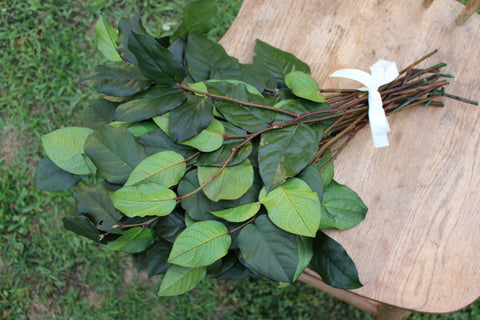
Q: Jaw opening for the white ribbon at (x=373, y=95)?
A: 8.8cm.
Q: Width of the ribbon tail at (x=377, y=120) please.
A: 2.2cm.
